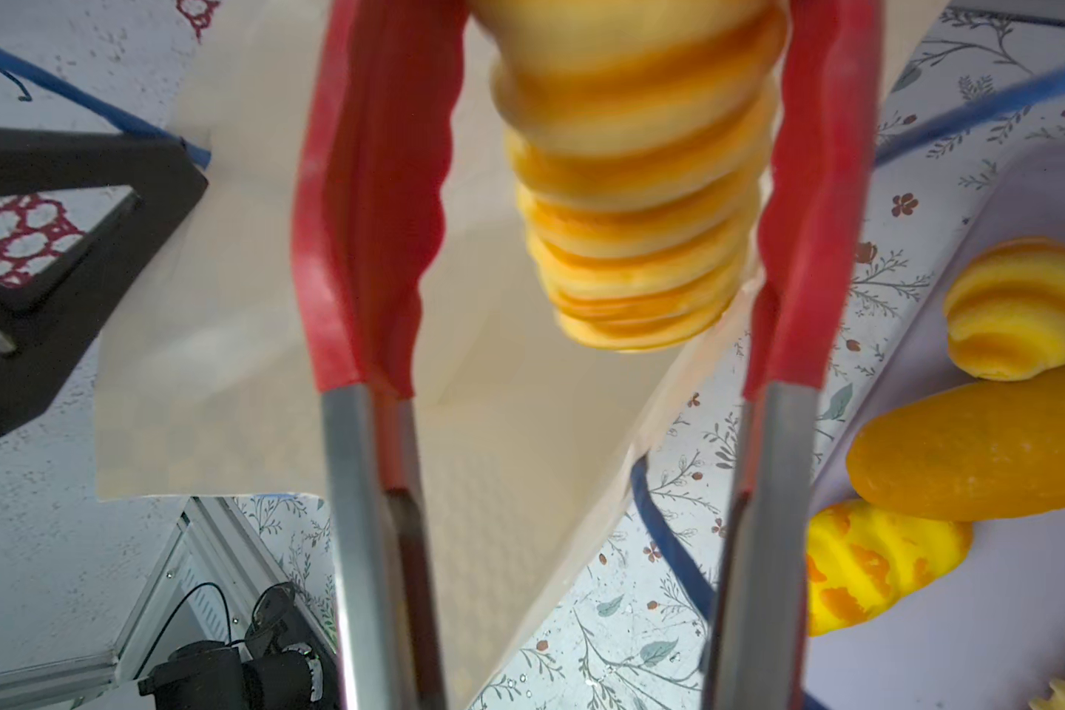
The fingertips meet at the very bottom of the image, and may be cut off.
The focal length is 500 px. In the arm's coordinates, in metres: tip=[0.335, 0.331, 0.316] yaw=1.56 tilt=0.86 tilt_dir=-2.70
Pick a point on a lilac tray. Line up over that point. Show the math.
Lilac tray: at (1015, 633)
Spot straight below the gripper: (562, 672)
Gap right in the picture ≈ 0.138 m
Gap up in the picture ≈ -0.025 m (measured in the arm's xy plane; from this camera angle, the point appears above the landing spot)
Picture right, in the arm's axes = (cos(yaw), sin(yaw)) = (cos(1.56), sin(1.56)) = (0.011, 1.000)
Picture up, in the arm's axes = (-sin(yaw), cos(yaw)) = (-1.000, 0.011)
Move = gap right × picture right + gap up × picture up = 0.138 × (0.011, 1.000) + (-0.025) × (-1.000, 0.011) = (0.027, 0.138) m
Target = tip + move = (0.335, 0.331) + (0.027, 0.138) = (0.362, 0.469) m
Length of the move = √(0.027² + 0.138²) = 0.141 m
Lined up already (within 0.02 m)? 0.141 ≥ 0.02, so no
